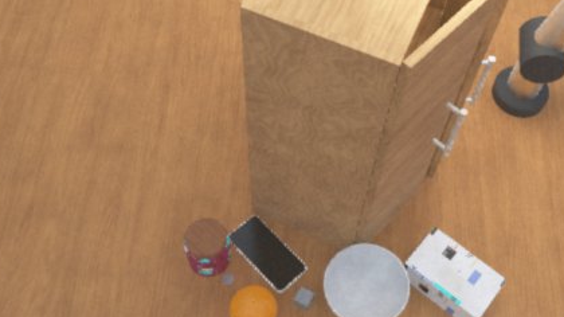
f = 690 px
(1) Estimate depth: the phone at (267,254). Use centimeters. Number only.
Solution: 131
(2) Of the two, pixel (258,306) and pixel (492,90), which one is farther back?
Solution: pixel (492,90)
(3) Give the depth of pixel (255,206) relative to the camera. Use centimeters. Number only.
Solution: 133
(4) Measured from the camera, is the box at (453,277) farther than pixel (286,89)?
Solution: Yep.
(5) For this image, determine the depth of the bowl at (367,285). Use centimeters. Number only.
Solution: 128
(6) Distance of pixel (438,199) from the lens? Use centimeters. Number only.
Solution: 138
